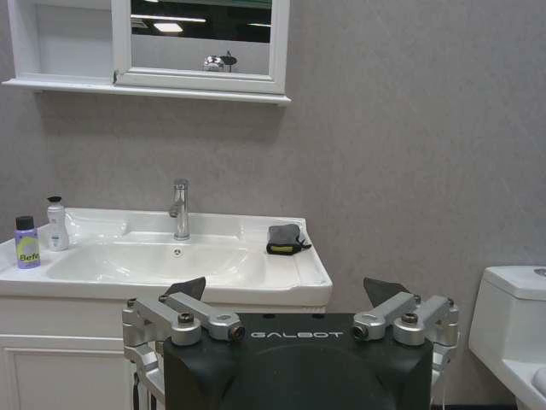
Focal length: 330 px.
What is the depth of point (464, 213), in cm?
115.0
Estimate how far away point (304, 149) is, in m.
1.090
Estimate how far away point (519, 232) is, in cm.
116.7
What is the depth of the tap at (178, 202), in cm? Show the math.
Real size ≈ 19.8 cm
Endpoints: (178, 179), (180, 240)
Size in pixels = √((180 − 178)² + (240 − 179)²) = 61 px
Distance = focal length × real size ÷ size in pixels = 330 × 19.8 ÷ 61 = 107.1 cm
